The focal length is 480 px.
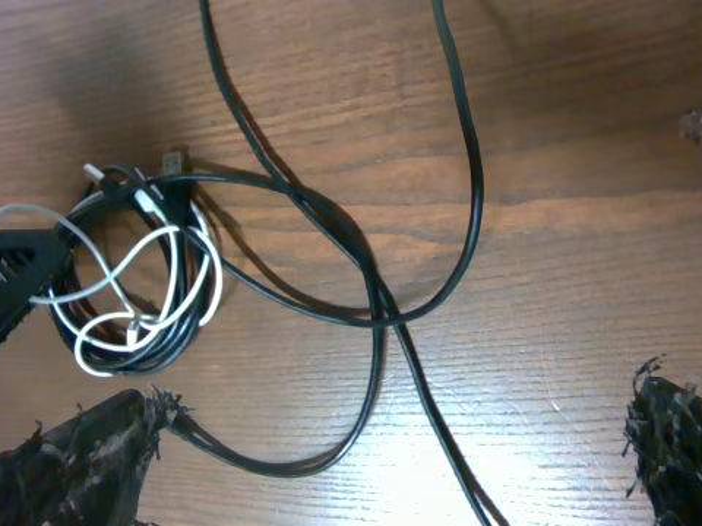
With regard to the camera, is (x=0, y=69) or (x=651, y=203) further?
(x=0, y=69)

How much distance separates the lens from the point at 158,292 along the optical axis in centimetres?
30.3

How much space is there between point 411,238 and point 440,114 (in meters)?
0.066

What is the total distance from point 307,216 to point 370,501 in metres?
0.158

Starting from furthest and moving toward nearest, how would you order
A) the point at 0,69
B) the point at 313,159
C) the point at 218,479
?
the point at 0,69 > the point at 218,479 > the point at 313,159

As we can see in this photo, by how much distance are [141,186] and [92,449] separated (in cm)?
24.3

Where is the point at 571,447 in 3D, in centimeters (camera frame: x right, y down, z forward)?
(10.5, 8.8, 21.8)

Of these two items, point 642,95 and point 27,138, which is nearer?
point 642,95

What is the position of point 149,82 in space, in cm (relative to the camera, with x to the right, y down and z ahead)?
(-12.7, -11.4, 30.7)

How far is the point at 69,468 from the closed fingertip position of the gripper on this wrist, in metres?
0.053

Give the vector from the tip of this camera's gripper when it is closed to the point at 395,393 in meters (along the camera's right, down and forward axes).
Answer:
(0.018, 0.034, 0.154)

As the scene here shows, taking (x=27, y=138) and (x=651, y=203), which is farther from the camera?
(x=27, y=138)

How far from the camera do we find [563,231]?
0.721 feet

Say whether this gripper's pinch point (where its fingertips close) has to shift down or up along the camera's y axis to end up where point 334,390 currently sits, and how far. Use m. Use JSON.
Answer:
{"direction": "down", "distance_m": 0.036}

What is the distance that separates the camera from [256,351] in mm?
278

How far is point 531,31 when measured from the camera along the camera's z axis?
226 mm

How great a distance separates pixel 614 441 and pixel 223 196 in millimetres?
245

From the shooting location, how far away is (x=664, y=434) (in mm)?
76

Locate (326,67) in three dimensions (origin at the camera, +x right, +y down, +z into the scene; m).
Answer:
(-0.013, -0.108, 0.264)

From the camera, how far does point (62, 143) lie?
13.08 inches

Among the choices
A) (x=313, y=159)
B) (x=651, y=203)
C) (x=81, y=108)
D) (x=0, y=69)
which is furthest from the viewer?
(x=0, y=69)

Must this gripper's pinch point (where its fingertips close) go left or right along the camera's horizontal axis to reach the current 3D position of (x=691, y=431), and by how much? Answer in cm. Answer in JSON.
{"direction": "right", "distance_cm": 4.7}

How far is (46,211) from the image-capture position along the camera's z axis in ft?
1.096

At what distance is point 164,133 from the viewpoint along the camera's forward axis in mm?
302

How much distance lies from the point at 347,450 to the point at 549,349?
0.119 m

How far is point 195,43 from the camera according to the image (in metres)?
0.295

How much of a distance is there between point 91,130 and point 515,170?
0.273 metres
